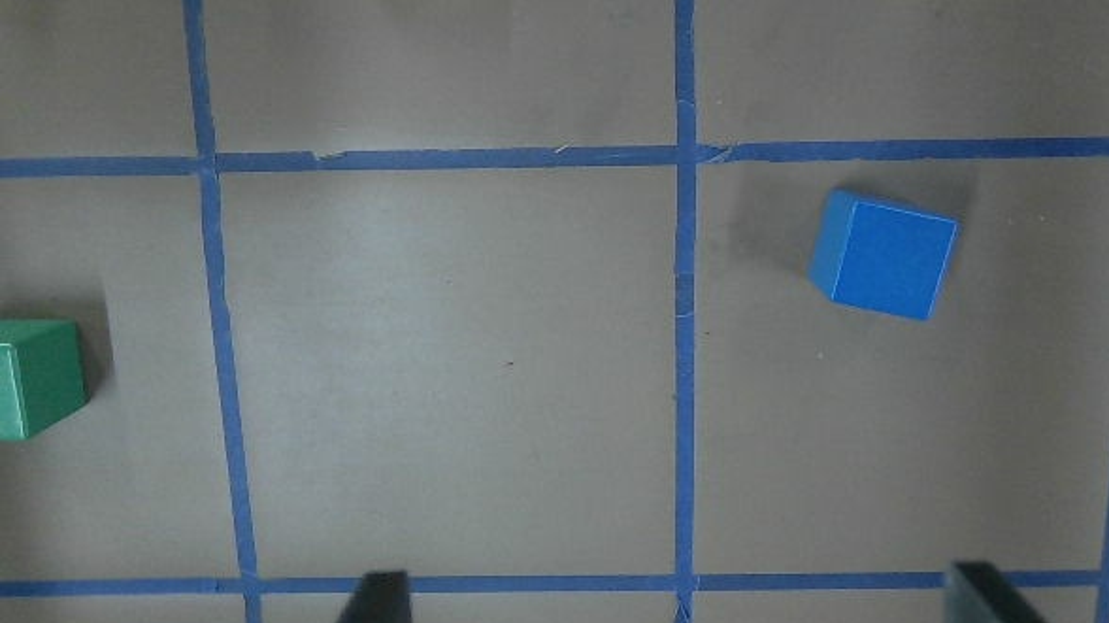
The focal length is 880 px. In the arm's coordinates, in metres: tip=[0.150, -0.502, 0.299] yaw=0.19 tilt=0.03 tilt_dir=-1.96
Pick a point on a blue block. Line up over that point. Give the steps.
Blue block: at (881, 252)
Spot straight below the gripper: (640, 303)
Offset right in the image ≈ 0.110 m
Offset up in the image ≈ 0.031 m
Image right, in the arm's axes = (cos(yaw), sin(yaw)) = (cos(0.19), sin(0.19)) = (0.982, 0.189)
Image up, in the arm's axes = (-sin(yaw), cos(yaw)) = (-0.189, 0.982)
Move = offset right * image right + offset up * image up = 0.110 * (0.982, 0.189) + 0.031 * (-0.189, 0.982) = (0.102, 0.051) m
New position = tip + move = (0.150, -0.502) + (0.102, 0.051) = (0.252, -0.451) m
Length of the move = sqrt(0.102^2 + 0.051^2) = 0.114 m
Lined up to begin with (within 0.02 m)? 0.114 >= 0.02, so no
